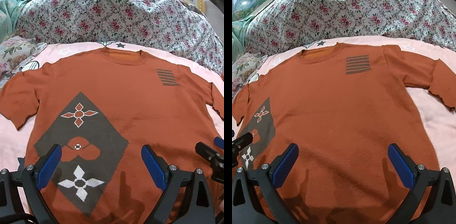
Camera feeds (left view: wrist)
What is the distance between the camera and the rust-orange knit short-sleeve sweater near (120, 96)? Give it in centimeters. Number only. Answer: 25
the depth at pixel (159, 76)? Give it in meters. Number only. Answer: 0.32
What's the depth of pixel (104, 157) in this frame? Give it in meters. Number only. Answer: 0.16
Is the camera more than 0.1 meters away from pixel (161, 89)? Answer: yep
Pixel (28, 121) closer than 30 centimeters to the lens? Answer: yep
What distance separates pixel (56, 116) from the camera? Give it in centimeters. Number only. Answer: 20
